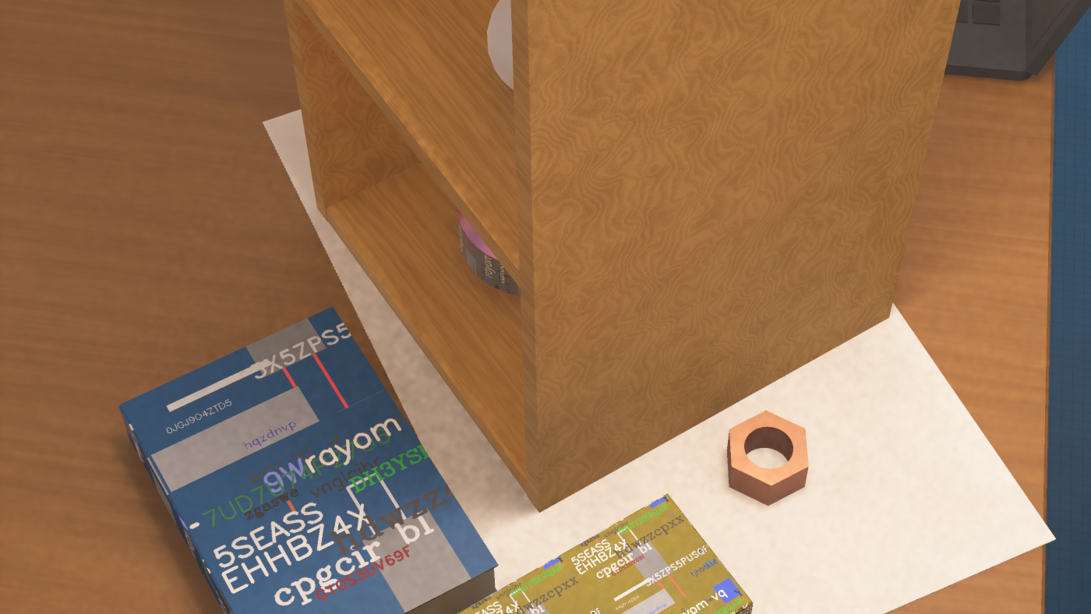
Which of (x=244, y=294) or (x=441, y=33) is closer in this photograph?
(x=441, y=33)

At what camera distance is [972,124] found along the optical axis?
115.8 cm

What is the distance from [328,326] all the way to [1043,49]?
44.3cm

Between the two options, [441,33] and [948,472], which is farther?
[948,472]

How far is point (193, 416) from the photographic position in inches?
39.65

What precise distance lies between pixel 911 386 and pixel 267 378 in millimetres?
335

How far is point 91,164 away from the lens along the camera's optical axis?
3.762 feet

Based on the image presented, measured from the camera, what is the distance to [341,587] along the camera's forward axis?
3.117ft

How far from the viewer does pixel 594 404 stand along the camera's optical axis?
960mm

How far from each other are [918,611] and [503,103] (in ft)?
1.048

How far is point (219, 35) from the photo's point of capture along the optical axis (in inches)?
47.43

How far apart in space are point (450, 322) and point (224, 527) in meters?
0.172

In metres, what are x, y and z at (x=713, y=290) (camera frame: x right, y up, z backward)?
(0.079, 0.008, -0.945)

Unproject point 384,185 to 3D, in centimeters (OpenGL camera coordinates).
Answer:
(-9.0, 6.8, -111.9)

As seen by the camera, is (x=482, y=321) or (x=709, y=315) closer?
(x=709, y=315)

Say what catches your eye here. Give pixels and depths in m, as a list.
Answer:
- book (306, 483): 0.984 m

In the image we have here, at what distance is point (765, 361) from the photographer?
3.384ft

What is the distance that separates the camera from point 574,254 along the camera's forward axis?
0.853 meters
